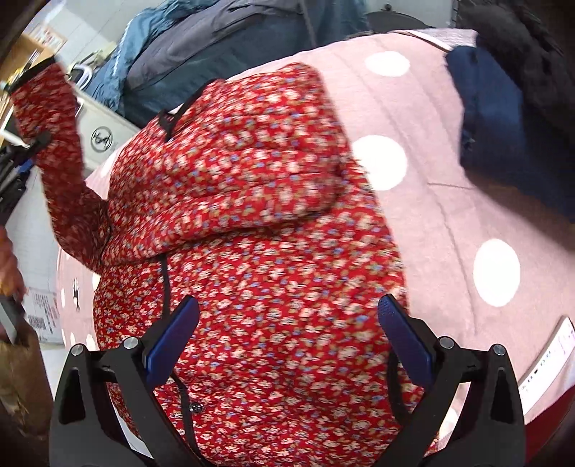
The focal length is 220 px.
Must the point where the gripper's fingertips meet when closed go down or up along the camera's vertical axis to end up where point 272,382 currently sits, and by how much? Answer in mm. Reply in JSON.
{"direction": "down", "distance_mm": 116}

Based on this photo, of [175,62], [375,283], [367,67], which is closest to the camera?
[375,283]

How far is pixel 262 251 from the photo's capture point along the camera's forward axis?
234mm

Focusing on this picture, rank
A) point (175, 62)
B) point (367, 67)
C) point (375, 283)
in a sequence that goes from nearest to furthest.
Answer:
point (375, 283), point (367, 67), point (175, 62)

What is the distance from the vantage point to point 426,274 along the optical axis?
193 millimetres

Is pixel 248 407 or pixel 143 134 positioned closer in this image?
pixel 248 407

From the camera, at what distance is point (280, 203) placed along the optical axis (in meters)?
0.193

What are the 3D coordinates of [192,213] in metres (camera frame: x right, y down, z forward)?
(-0.104, -0.024, 0.228)

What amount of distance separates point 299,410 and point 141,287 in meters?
0.259

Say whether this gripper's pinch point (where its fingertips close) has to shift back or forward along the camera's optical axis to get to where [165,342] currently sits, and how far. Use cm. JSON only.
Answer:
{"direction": "back", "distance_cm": 5.7}

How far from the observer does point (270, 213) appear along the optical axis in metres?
0.198

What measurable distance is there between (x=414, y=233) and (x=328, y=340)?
0.458 ft

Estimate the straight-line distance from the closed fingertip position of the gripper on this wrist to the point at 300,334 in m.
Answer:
0.086

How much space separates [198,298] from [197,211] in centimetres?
10.4

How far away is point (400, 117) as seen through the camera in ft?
0.759

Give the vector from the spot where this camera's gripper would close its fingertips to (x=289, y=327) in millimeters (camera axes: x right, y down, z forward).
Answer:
(2, 52, 70)

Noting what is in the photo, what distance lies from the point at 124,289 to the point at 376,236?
1.160 feet

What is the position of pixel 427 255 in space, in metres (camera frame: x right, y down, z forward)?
(0.147, 0.022, 0.197)

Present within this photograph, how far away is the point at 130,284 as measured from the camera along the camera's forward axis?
0.874ft

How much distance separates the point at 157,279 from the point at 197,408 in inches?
7.20

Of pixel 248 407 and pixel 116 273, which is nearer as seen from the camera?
pixel 248 407

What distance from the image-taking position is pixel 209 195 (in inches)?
9.03

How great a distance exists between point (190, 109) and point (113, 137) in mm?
916

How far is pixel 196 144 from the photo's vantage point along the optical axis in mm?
221

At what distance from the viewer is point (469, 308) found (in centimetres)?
16.5

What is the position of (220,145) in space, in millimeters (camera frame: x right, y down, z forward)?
(-74, -101, 227)

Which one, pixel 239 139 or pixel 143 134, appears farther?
pixel 143 134
